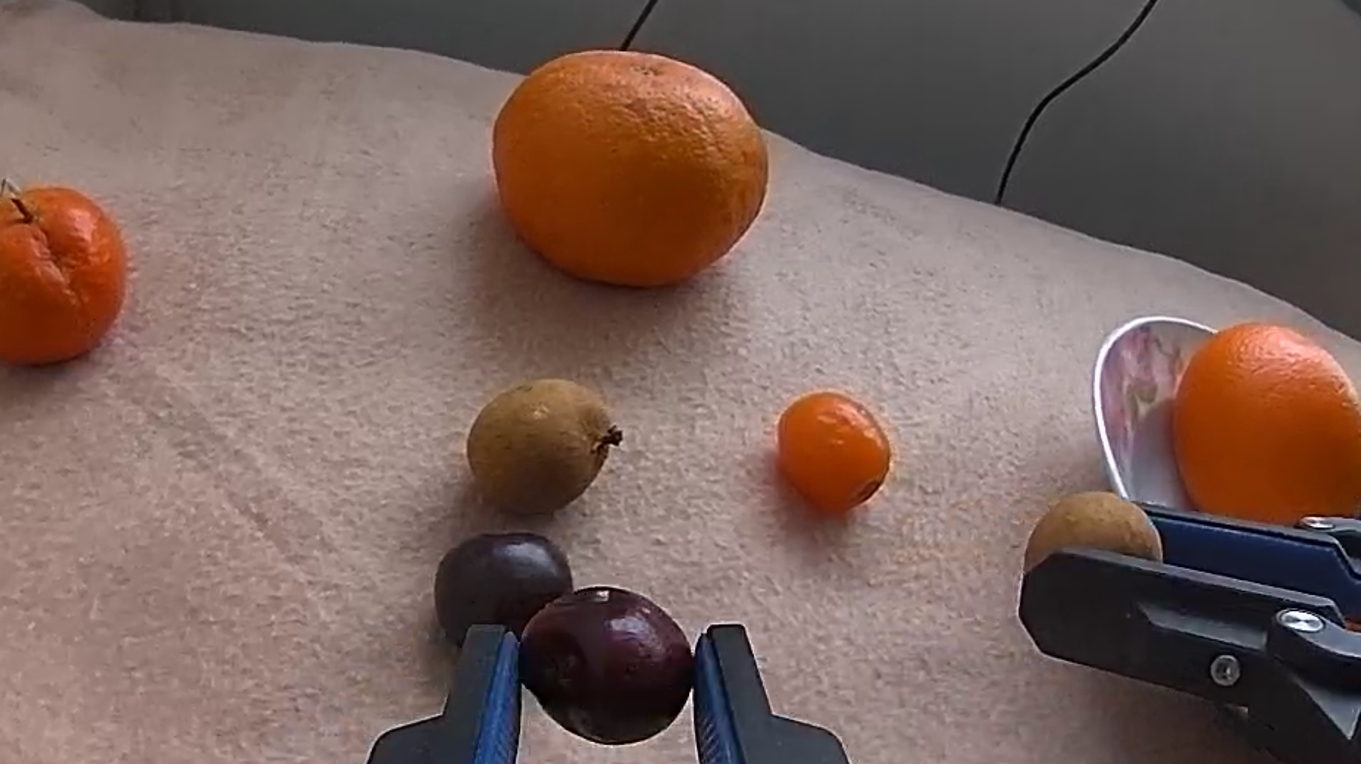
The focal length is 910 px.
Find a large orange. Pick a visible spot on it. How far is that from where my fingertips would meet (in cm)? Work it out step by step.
Where the fingertips would meet: at (606, 656), depth ≈ 13.1 cm
Large orange: at (628, 162), depth ≈ 20.9 cm
Forward = object depth − fingertip depth = 20.9 − 13.1 = 7.8 cm
Right of the fingertips ≈ 0.5 cm
Down from the fingertips ≈ -9.6 cm
Total distance = √(forward² + right² + down²) = √(7.8² + 0.5² + (-9.6)²) = 12.4 cm
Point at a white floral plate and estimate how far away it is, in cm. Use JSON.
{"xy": [1135, 375], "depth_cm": 24.1}
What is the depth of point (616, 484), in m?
0.20
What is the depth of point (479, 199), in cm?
25.0
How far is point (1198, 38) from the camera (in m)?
0.42
